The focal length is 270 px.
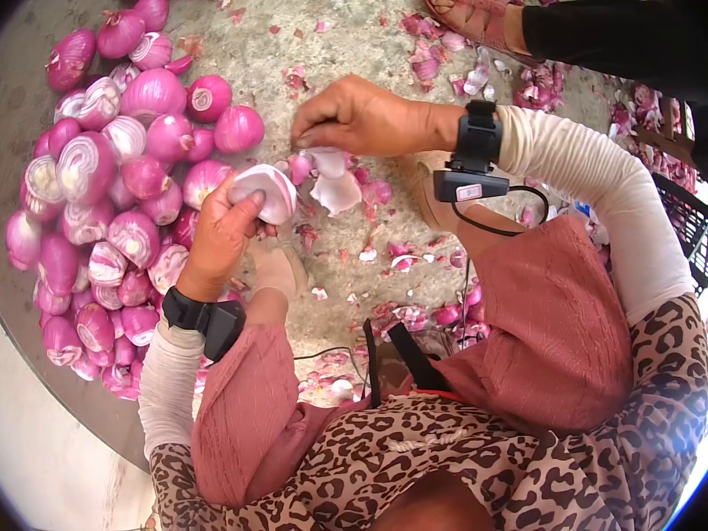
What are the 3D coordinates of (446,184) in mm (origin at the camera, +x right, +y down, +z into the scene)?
(81, -71, 222)

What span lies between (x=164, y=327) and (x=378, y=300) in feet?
1.45

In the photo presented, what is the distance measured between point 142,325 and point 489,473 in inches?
19.43

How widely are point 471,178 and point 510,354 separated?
152 millimetres

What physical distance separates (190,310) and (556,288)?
1.102 feet

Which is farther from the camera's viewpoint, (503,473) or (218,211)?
(218,211)

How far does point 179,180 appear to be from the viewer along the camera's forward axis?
0.40m

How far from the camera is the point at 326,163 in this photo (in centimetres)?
24.3

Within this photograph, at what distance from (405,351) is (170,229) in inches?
17.85

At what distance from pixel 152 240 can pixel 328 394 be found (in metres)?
0.69

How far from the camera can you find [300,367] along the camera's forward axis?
28.39 inches

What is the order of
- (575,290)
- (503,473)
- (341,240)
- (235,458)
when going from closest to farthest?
(503,473), (575,290), (235,458), (341,240)

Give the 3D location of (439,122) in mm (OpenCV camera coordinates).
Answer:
(67, -110, 183)

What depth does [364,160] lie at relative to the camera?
423mm

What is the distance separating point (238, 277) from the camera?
53.5cm

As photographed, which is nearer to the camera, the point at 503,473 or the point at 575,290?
the point at 503,473

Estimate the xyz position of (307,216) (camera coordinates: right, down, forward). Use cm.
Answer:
(-8.1, -8.6, 46.7)

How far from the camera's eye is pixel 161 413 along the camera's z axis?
0.701 ft

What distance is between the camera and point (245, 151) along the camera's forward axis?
0.40 meters

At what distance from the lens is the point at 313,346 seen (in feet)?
2.18

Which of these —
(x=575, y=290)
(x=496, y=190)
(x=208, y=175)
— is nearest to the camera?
(x=575, y=290)

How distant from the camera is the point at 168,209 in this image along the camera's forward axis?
32.8 centimetres
